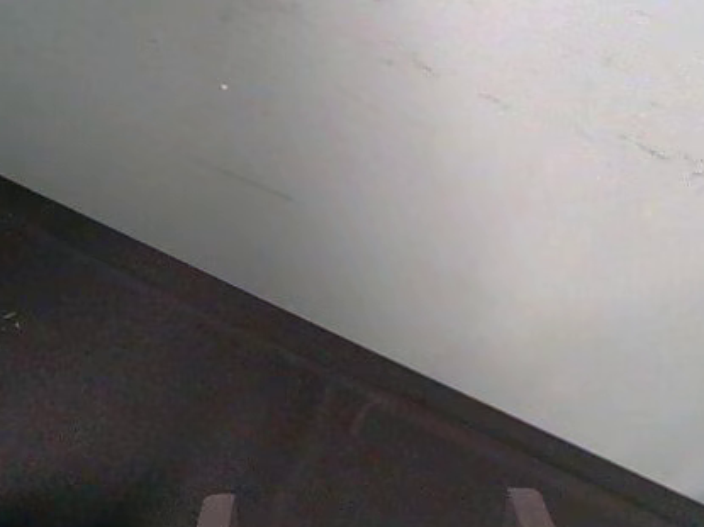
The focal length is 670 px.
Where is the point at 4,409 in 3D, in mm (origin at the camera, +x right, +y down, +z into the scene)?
(-155, 65, 289)

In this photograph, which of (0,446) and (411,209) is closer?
(0,446)

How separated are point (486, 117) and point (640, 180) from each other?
0.155 meters

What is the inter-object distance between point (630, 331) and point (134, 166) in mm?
579

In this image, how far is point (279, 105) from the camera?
0.707 meters

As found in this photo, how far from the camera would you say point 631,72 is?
606 mm

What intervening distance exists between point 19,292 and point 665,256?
1.865 feet

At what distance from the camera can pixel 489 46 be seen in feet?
2.067

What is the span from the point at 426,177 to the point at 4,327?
45.7 cm

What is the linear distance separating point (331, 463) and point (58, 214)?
0.249m

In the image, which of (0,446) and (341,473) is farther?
(341,473)

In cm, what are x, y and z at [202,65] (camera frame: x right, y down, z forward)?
(-16.1, -21.4, 71.3)

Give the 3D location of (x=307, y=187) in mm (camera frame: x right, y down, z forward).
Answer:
(-49, -84, 731)

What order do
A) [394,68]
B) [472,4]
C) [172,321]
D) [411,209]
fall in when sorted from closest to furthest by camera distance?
1. [172,321]
2. [472,4]
3. [394,68]
4. [411,209]

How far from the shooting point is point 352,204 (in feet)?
2.377

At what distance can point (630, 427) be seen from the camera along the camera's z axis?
28.68 inches

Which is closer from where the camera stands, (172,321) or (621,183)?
(172,321)

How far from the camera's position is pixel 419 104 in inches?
26.24

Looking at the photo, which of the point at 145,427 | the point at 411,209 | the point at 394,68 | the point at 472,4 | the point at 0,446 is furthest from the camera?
the point at 411,209

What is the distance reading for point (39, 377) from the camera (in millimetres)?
312

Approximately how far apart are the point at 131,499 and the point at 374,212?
1.594 ft

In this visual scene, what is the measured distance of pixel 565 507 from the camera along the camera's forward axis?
1.174 ft

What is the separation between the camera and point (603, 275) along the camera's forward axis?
2.223 ft
